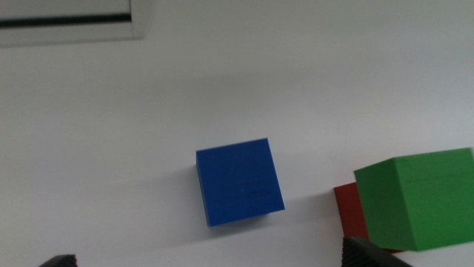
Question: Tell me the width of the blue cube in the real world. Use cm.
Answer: 4.9

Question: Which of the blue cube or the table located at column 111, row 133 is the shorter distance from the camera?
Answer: blue cube

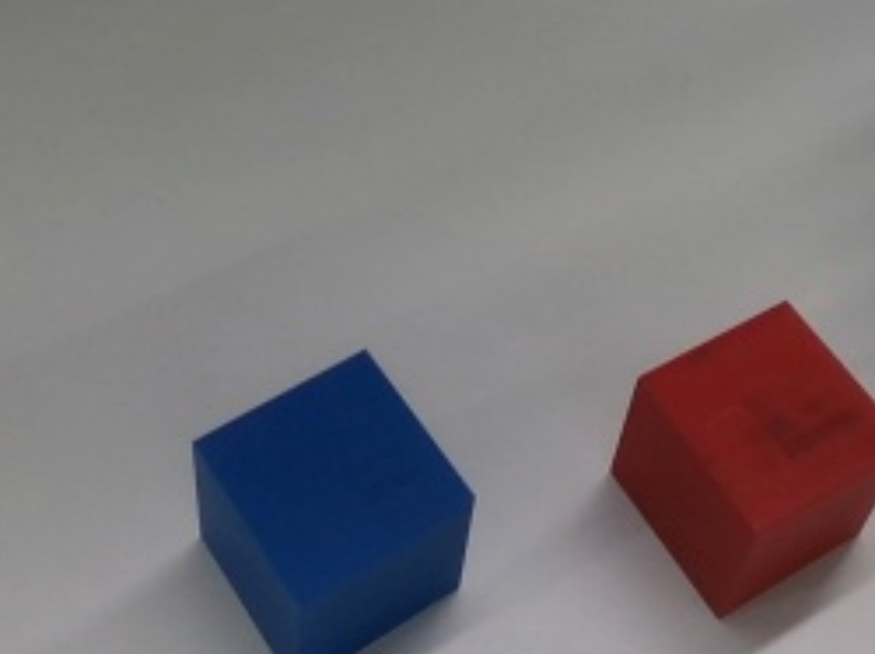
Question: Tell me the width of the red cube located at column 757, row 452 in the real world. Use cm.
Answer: 6.6

